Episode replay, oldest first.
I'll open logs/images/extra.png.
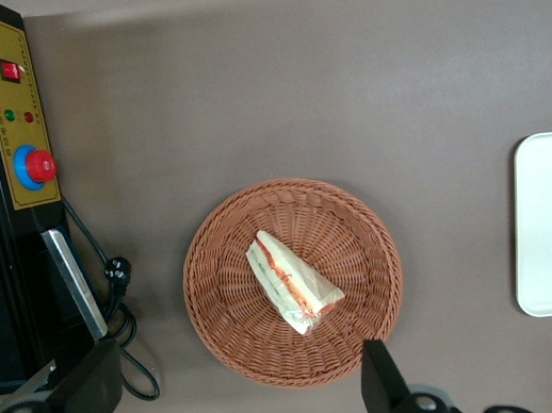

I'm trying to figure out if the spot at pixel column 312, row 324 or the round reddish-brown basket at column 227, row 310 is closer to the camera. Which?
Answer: spot at pixel column 312, row 324
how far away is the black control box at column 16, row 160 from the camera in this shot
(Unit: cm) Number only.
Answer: 50.8
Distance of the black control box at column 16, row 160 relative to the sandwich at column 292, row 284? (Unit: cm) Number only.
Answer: 36.4
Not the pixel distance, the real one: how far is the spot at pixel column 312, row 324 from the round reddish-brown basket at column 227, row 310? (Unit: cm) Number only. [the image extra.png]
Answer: 16.9
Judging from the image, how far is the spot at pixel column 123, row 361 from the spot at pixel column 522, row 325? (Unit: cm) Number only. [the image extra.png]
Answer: 60.7
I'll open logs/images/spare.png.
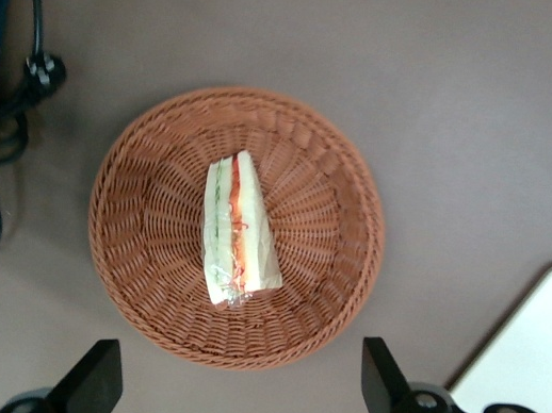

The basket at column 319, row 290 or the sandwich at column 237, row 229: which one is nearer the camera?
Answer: sandwich
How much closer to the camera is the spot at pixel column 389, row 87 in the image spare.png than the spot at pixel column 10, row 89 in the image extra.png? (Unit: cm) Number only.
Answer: 9.7
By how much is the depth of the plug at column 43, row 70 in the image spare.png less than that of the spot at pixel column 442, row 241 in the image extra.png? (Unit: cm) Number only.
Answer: 17.0
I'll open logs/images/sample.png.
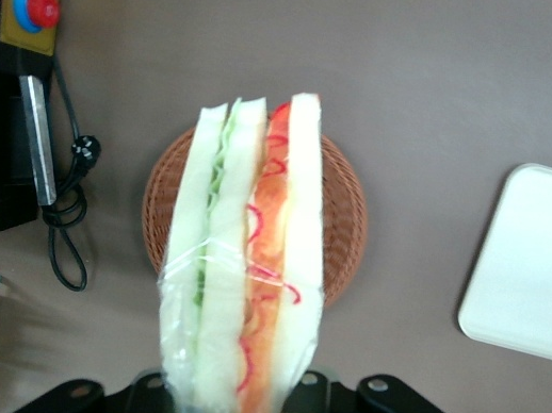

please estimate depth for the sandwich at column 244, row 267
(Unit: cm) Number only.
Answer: 13.5
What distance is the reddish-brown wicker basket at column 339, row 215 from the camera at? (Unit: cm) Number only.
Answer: 56.0
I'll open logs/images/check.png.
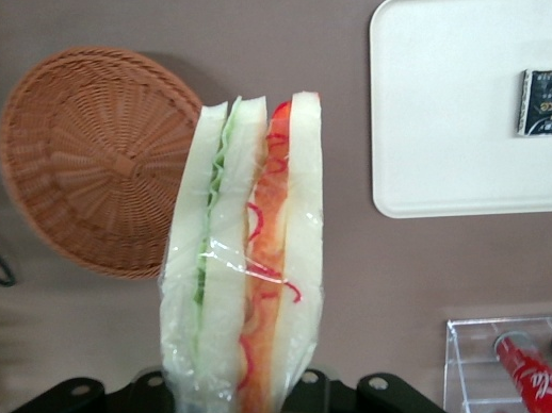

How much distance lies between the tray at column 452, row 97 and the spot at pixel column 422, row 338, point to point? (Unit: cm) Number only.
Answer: 35.2
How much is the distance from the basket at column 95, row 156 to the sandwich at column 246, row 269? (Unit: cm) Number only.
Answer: 48.5
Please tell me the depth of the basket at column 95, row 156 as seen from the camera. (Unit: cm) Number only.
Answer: 55.6
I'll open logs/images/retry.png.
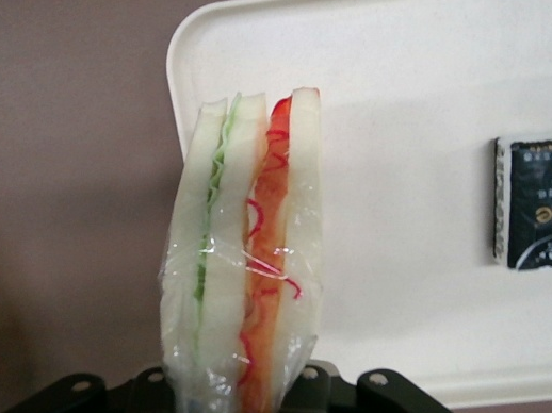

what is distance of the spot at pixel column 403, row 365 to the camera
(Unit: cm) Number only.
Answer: 27.7
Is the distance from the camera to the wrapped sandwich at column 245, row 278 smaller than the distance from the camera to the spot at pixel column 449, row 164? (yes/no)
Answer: Yes.
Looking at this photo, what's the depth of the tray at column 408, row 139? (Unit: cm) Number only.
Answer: 24.0
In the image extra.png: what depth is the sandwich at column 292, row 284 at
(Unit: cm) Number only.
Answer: 50.1
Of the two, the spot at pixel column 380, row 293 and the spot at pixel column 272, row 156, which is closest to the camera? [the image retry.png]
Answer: spot at pixel column 272, row 156
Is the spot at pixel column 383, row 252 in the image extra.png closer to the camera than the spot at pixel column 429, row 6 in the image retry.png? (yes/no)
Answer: No.
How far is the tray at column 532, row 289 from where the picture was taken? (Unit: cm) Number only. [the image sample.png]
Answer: 58.5
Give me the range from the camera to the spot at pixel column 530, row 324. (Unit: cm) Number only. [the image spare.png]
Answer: 47.0
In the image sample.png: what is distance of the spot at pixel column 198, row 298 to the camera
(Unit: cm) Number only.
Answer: 13.2
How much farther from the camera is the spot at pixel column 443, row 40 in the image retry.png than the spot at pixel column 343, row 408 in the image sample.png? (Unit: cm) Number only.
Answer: 11.7
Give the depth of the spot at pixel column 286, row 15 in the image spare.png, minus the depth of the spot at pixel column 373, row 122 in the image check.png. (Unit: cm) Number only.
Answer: -9.6
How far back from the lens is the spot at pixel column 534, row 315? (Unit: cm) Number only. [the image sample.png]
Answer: 59.2
